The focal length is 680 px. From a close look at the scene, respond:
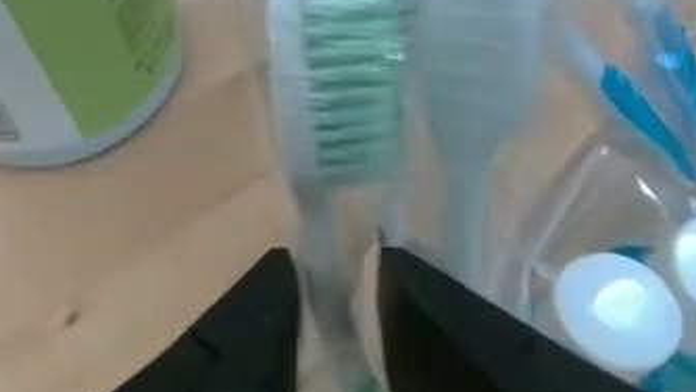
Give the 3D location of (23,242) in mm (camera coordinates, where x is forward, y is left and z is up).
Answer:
(236, 118, -17)

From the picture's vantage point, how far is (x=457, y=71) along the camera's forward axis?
11.1 centimetres

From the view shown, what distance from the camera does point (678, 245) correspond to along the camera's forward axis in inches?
5.37

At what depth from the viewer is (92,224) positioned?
0.24m

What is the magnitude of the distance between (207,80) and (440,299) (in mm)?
203

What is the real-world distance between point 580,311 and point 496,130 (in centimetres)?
3.8

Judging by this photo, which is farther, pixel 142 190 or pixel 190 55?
pixel 190 55

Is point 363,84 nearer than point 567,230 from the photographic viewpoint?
Yes

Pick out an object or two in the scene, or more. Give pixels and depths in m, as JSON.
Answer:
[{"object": "wrapped green-bristled toothbrush", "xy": [342, 84], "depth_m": 0.103}]

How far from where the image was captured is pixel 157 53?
0.789ft

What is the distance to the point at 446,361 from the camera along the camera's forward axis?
7.7 cm

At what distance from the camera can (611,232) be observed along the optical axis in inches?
9.12

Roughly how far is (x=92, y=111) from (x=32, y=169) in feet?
0.14

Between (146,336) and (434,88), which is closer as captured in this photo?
(434,88)

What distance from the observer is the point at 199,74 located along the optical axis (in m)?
0.27

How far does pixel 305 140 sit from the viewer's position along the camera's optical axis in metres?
0.11

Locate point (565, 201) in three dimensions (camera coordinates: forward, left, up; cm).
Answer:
(23.9, -7.3, -0.1)

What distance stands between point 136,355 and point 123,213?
0.173 ft
